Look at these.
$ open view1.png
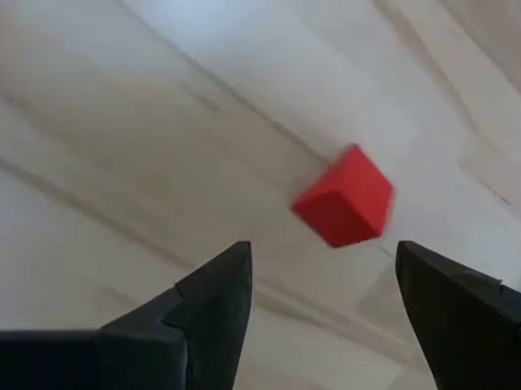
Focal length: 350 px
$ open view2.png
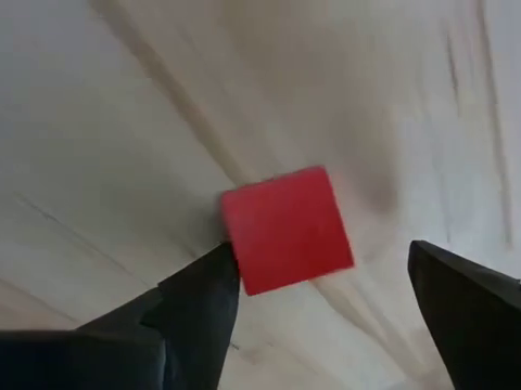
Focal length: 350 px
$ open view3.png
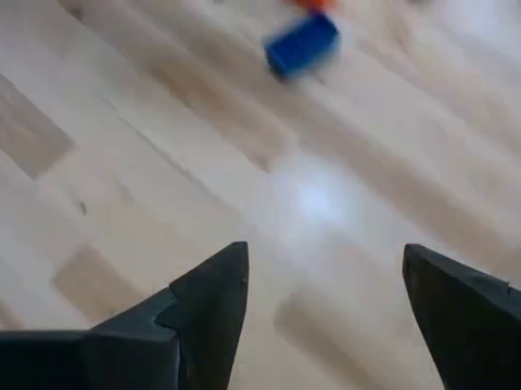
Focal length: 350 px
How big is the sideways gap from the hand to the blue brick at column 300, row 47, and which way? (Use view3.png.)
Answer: Left by 0.7 cm
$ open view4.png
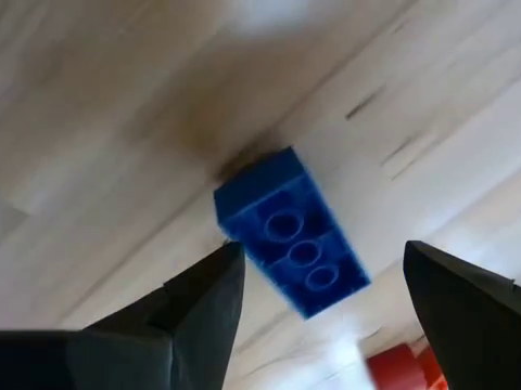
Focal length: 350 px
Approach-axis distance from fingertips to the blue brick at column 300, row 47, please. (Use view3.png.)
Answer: About 24.4 cm
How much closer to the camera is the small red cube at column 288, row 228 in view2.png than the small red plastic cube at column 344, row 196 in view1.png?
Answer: 4.1 cm
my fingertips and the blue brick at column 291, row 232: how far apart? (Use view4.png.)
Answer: About 1.7 cm
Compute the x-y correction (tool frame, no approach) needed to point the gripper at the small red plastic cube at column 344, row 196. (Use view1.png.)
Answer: Right by 0.8 cm / up by 0.6 cm
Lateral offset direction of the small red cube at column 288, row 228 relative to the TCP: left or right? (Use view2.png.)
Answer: Left
